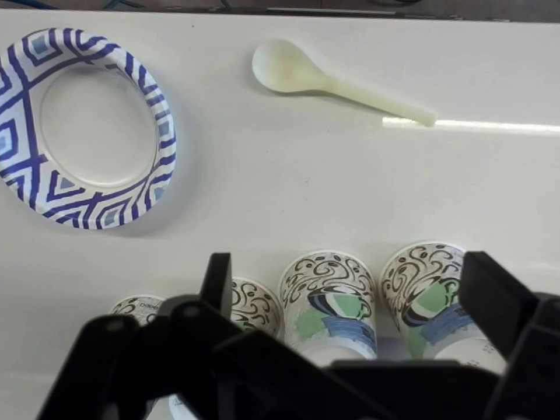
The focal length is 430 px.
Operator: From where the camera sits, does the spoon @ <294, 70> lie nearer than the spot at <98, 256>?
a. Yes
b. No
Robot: a
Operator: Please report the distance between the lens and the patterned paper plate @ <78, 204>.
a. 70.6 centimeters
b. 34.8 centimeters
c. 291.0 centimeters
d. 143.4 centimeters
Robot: b
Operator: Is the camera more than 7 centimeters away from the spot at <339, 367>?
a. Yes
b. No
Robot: a
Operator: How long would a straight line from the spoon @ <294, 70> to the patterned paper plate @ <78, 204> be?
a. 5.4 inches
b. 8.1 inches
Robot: b
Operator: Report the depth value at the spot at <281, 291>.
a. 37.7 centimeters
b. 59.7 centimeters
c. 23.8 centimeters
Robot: a
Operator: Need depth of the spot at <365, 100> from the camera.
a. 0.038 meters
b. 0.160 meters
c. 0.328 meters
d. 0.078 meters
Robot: c
